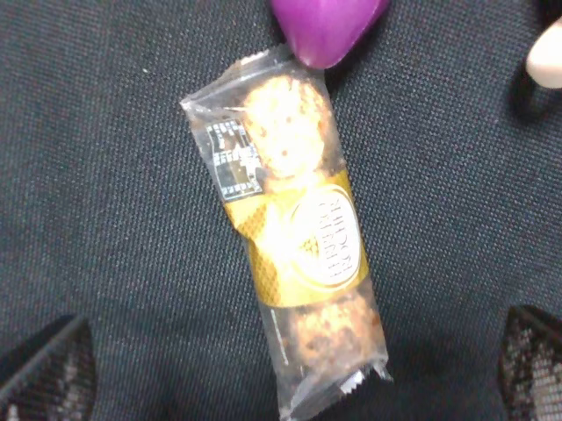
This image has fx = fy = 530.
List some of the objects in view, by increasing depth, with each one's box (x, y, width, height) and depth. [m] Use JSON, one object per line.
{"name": "purple plastic object", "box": [272, 0, 117, 68], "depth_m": 0.167}
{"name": "wrapped chocolate snack bar", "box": [182, 46, 206, 374], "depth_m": 0.184}

